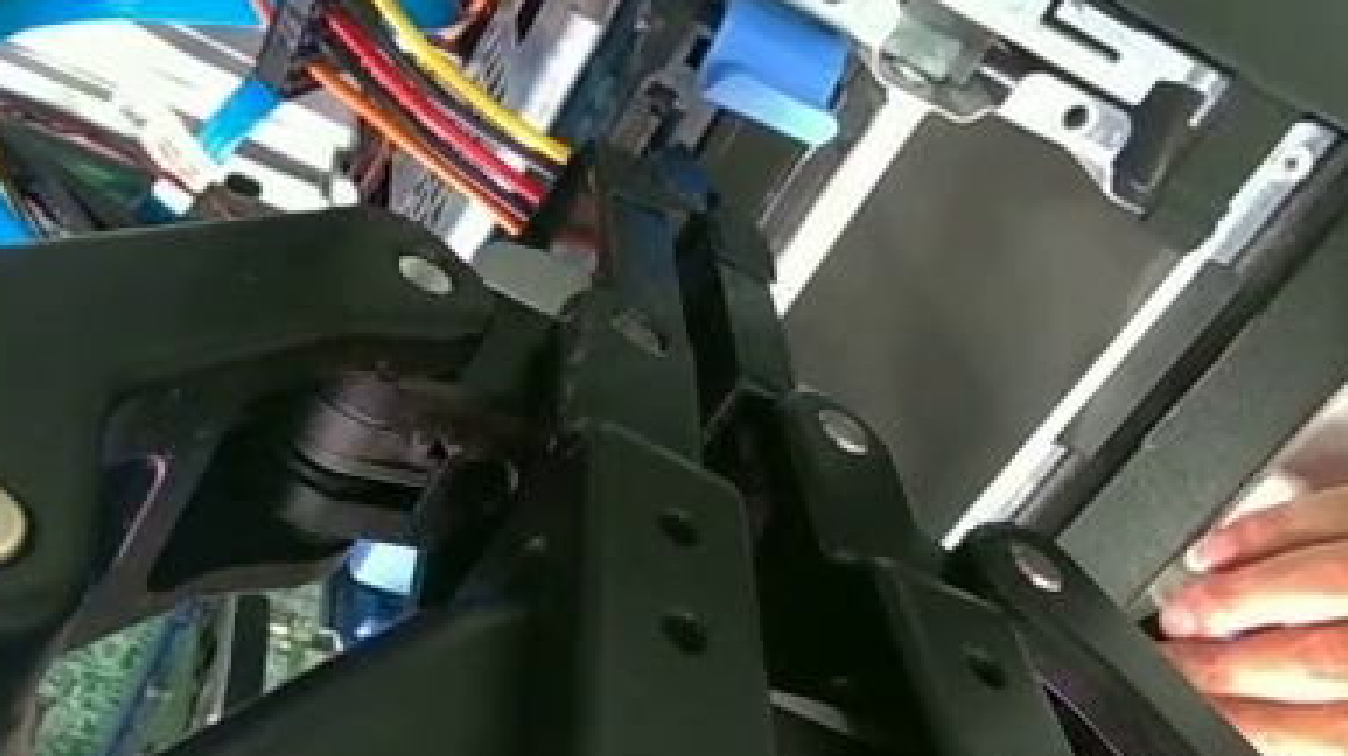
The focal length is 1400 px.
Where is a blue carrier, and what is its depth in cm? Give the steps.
Location: (779, 71)
Endpoints: (713, 38), (837, 89)
Size in the image = √((837 - 713)² + (89 - 38)²) = 134 px
Real size ≈ 1.6 cm
Distance from the camera = focal length × real size / size in the image = 1400 × 1.6 / 134 = 16.7 cm
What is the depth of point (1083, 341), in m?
0.193
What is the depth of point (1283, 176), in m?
0.164
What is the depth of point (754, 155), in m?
0.174
